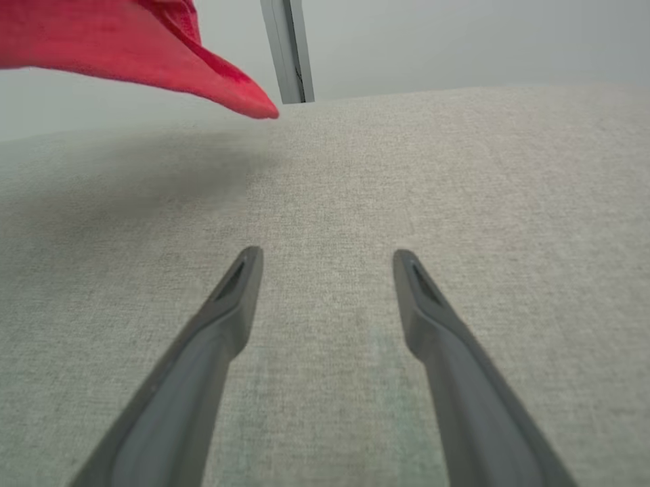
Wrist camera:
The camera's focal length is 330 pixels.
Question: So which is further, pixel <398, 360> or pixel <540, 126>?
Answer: pixel <540, 126>

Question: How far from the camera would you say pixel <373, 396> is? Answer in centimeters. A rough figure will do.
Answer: 12 cm

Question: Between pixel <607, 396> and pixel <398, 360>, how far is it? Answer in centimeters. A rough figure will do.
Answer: 7 cm

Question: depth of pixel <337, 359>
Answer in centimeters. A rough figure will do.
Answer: 13 cm

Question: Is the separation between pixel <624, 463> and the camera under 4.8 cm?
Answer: no

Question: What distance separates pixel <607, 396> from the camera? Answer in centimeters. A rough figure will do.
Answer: 11 cm

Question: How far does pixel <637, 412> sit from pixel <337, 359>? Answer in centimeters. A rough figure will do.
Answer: 10 cm

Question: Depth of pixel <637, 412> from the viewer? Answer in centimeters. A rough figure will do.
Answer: 11 cm

